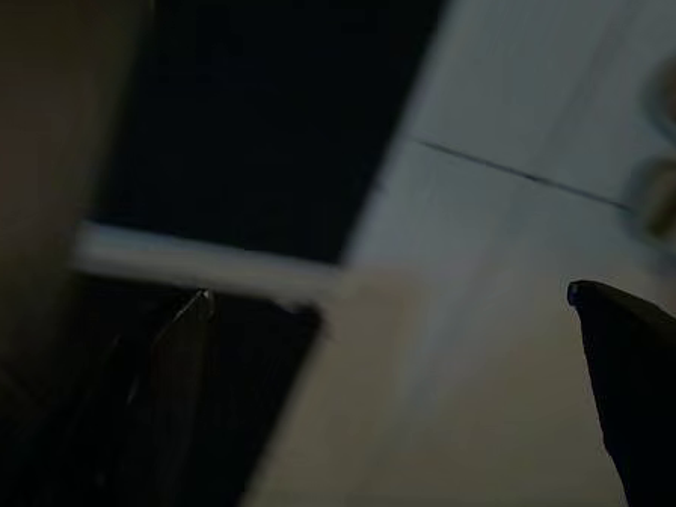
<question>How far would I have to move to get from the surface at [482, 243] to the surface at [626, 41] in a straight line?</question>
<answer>Around 268 mm</answer>
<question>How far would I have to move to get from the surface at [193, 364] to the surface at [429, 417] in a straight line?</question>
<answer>Around 760 mm</answer>
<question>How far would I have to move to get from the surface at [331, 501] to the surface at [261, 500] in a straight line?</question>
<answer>Around 96 mm</answer>
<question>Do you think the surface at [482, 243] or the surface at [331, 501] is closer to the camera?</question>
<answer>The surface at [482, 243]</answer>
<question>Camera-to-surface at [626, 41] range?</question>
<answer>Around 634 mm</answer>
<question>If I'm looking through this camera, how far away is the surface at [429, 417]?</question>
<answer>Around 824 mm</answer>
